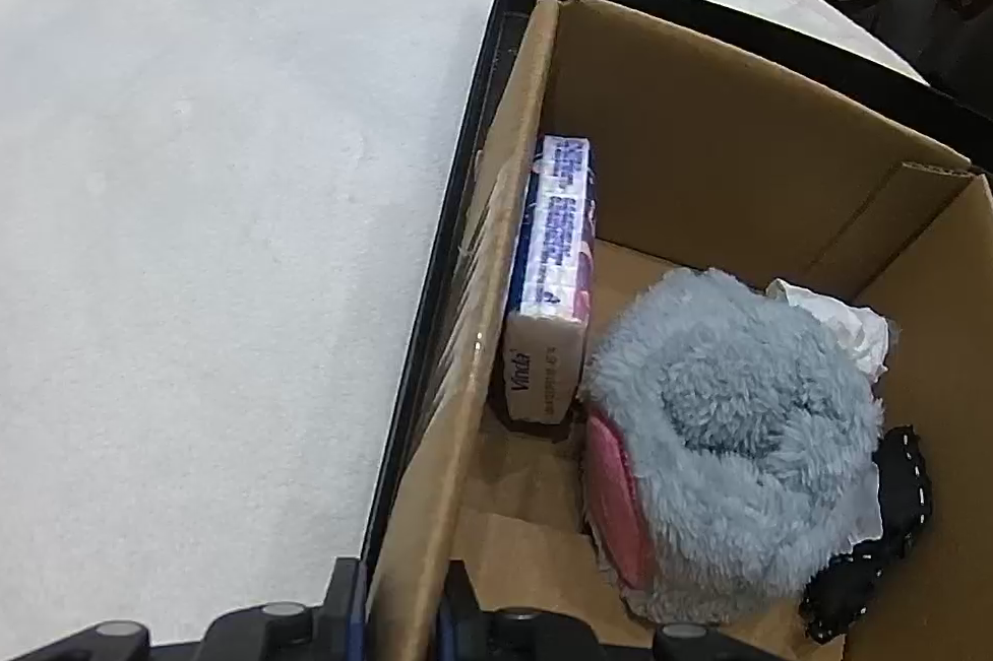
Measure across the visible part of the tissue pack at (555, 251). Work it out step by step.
True size ≈ 8.4 cm
Opposite edges: (533, 423), (571, 138)
Size in the image = sqrt((571 - 533)^2 + (423 - 138)^2) = 288 px
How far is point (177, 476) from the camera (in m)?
0.218
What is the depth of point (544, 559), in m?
0.205
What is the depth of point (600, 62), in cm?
19.6
